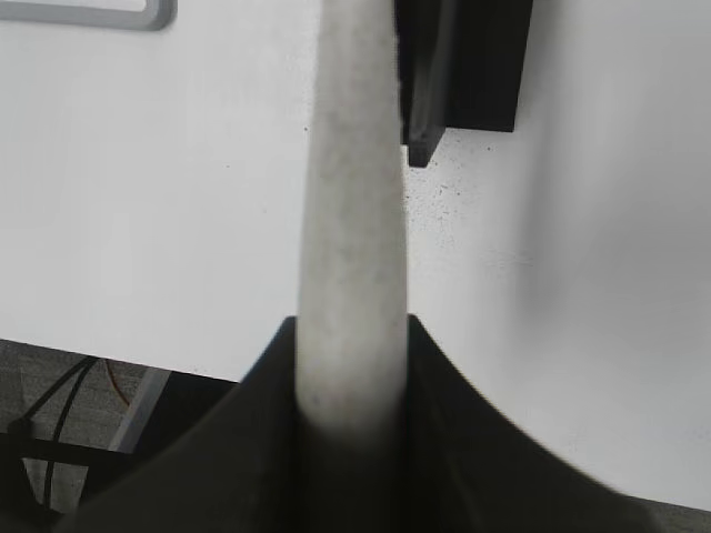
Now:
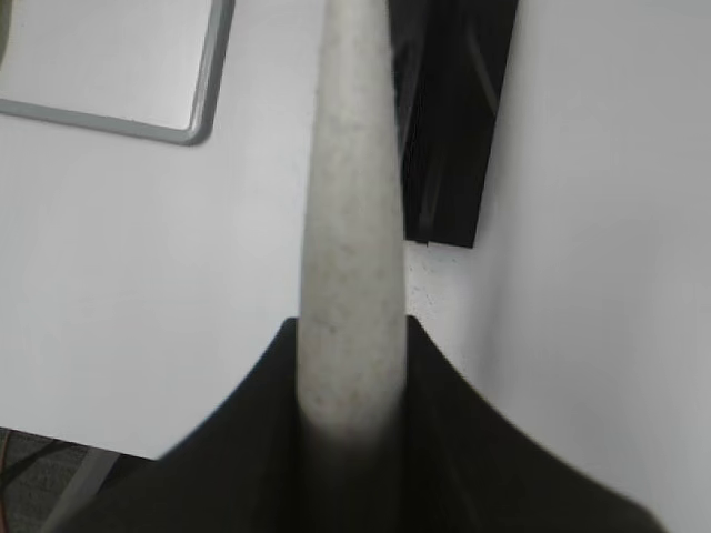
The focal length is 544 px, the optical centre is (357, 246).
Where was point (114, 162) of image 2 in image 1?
[77, 61]
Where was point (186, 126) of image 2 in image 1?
[144, 6]
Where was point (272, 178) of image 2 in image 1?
[258, 62]
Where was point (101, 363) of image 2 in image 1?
[115, 284]
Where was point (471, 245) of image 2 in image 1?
[510, 129]
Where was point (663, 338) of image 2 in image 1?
out of view
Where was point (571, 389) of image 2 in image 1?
[635, 291]
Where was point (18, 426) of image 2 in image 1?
[52, 346]
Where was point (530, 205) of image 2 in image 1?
[589, 67]
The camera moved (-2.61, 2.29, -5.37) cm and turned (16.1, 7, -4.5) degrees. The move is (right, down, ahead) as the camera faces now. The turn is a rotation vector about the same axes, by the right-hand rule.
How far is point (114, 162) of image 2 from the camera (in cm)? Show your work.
In image 1: (77, 61)
Lens distortion: small
Corrected for the turn = (77, 61) rotated by (-16.1, -7, 4.5) degrees = (17, 190)
Shift in x = 17 - 114 = -97 px
Pixels from centre = 17 - 357 = -340 px
Depth = (focal length · move right - pixels from centre · move ahead) / shift = (544 · (-2.61) - (-340) · (-5.37)) / (-97) = (-1419.84 - 1825.8) / (-97) = -3245.64 / (-97) = 33.5 cm
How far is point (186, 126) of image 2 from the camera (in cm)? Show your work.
In image 1: (144, 6)
Lens distortion: small
Corrected for the turn = (144, 6) rotated by (-16.1, -7, 4.5) degrees = (98, 147)
Shift in x = 98 - 186 = -88 px
Pixels from centre = 98 - 357 = -259 px
Depth = (focal length · move right - pixels from centre · move ahead) / shift = (544 · (-2.61) - (-259) · (-5.37)) / (-88) = (-1419.84 - 1390.83) / (-88) = -2810.67 / (-88) = 31.9 cm
